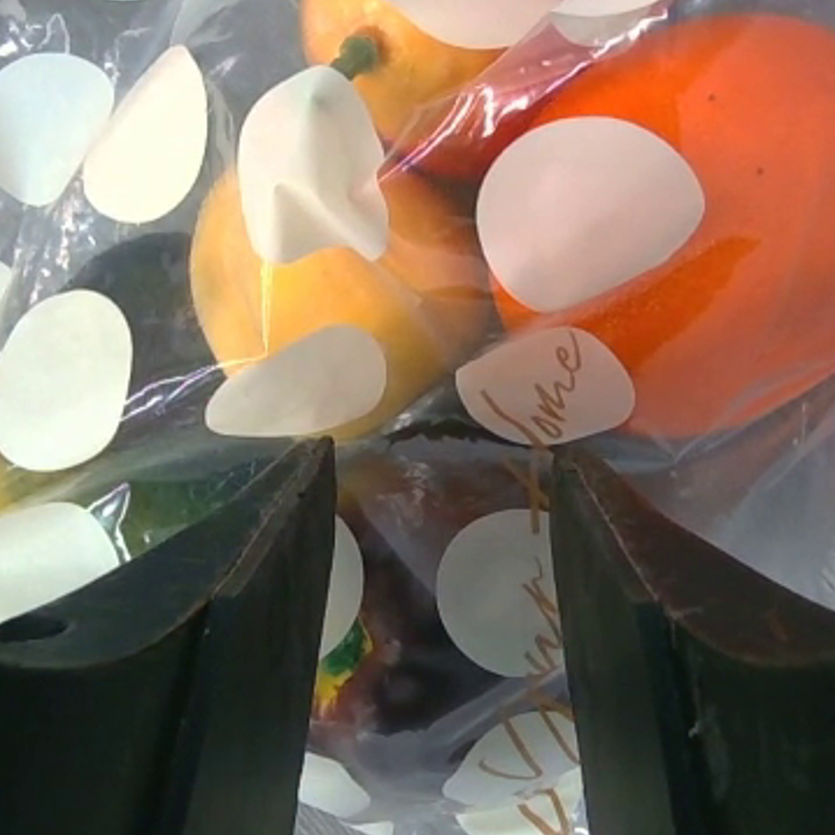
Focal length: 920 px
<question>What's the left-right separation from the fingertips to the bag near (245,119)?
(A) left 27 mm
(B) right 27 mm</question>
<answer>A</answer>
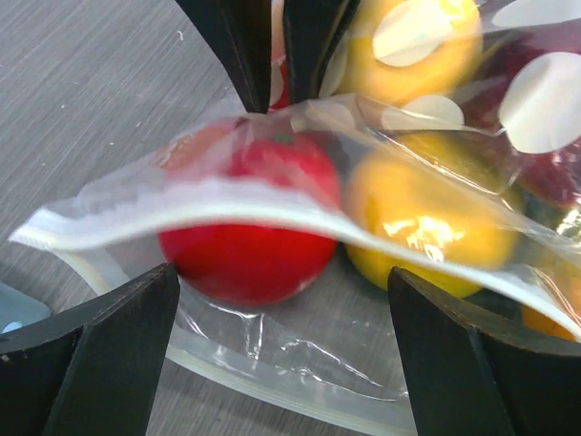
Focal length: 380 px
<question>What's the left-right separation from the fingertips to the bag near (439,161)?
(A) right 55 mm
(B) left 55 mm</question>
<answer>A</answer>
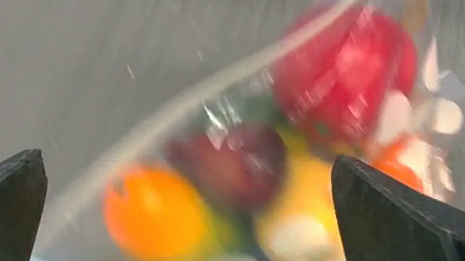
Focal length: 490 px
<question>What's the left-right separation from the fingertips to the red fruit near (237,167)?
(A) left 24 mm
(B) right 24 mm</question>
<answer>B</answer>
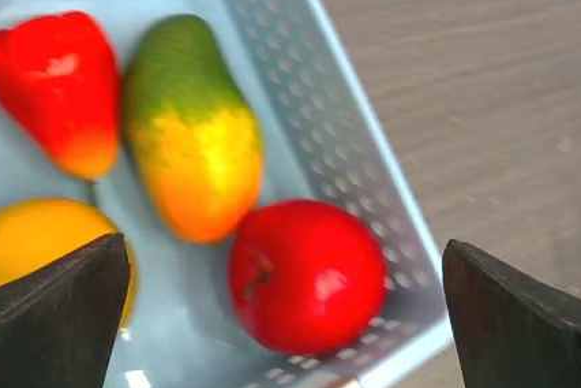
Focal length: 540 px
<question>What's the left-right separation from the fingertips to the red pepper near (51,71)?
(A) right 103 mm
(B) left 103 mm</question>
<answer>B</answer>
